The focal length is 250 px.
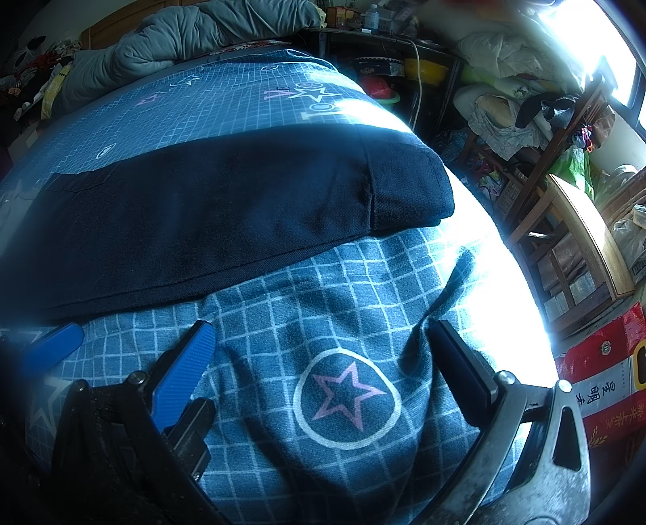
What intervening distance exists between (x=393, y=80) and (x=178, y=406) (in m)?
1.417

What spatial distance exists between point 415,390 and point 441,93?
4.706 feet

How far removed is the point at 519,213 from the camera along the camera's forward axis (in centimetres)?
84.2

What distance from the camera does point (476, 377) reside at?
61mm

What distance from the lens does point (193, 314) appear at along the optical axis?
108mm

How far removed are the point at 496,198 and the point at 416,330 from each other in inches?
46.92

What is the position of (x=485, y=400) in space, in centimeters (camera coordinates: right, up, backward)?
(4.9, -4.1, -5.3)

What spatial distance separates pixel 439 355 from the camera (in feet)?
0.283

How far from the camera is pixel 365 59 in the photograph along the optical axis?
0.882 meters

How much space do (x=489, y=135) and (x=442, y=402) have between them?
1.138m

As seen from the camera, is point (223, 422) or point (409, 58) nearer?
point (223, 422)

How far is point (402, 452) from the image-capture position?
71 mm

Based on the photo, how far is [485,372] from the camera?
61 mm

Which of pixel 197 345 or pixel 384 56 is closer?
pixel 197 345

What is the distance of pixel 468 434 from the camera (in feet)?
0.224

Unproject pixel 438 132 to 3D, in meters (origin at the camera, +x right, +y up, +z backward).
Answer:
(0.661, 0.711, -1.143)
